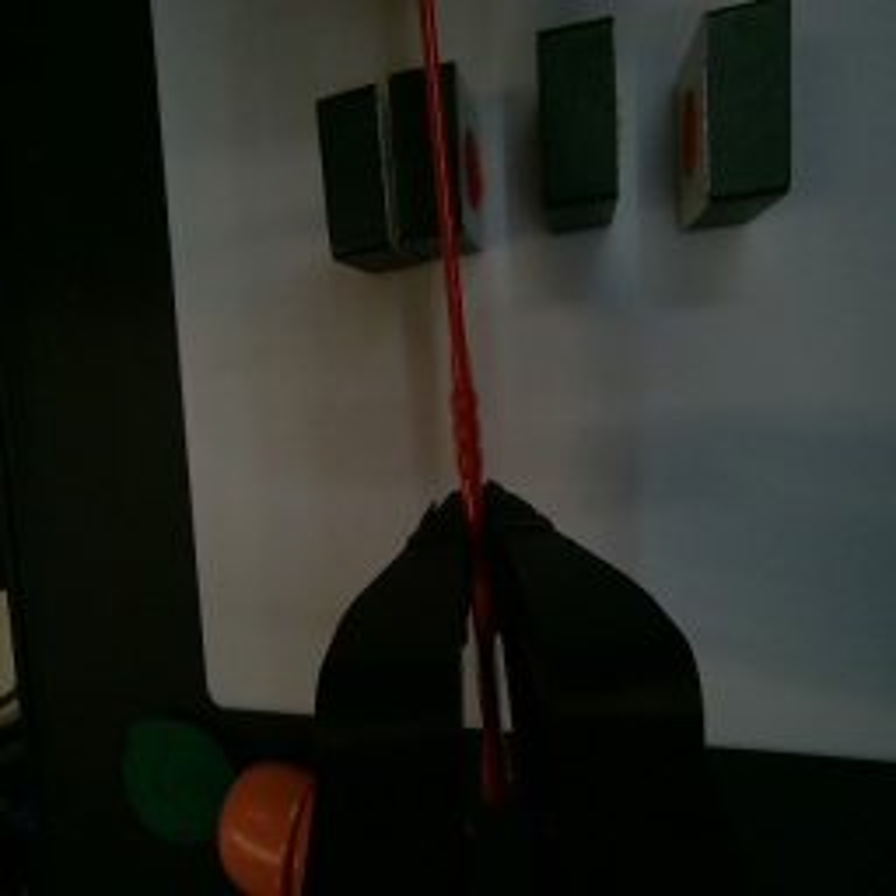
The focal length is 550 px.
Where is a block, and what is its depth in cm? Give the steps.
Position in the image: (575, 64)
Edges: (540, 127), (617, 124)
Span in pixels = sqrt((617 - 540)**2 + (127 - 124)**2) = 77 px
Physical span ~ 2.2 cm
Depth = focal length * physical span / span in pixels = 550 * 2.2 / 77 = 15.7 cm
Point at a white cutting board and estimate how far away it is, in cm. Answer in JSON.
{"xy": [712, 414], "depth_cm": 19.0}
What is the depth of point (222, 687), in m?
0.246
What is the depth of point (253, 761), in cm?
24.5
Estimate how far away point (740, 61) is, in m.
0.146
